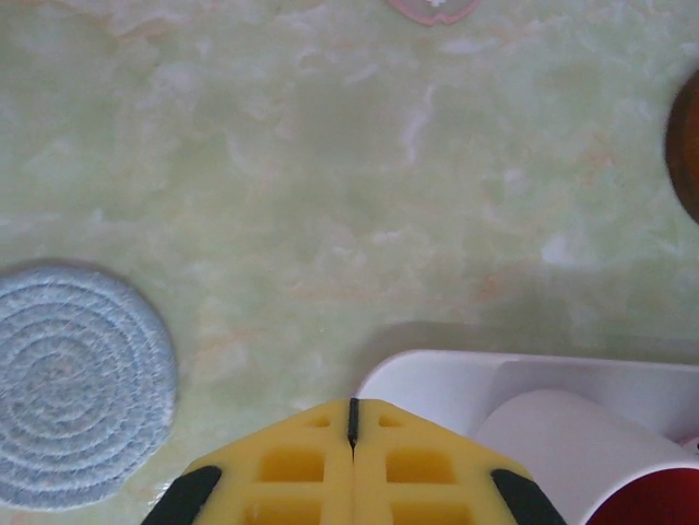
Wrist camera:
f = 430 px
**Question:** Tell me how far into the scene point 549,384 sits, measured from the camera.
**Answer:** I'd estimate 219mm.

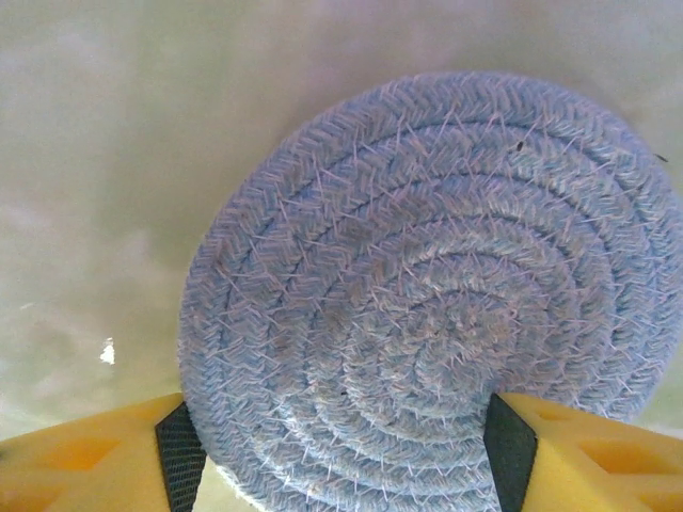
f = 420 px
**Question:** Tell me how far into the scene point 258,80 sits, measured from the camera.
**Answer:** I'd estimate 71mm.

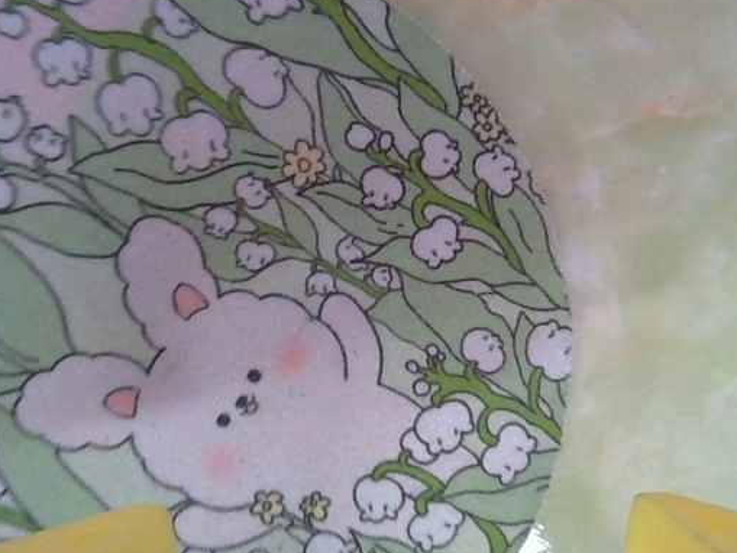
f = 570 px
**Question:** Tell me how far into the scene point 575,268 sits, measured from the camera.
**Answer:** I'd estimate 124mm.

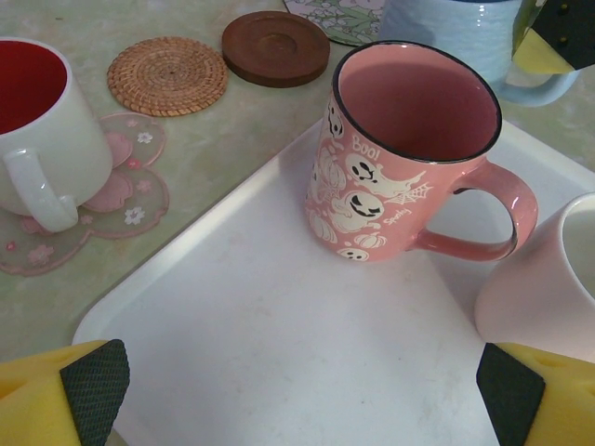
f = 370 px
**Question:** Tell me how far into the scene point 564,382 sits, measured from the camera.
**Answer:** I'd estimate 68mm.

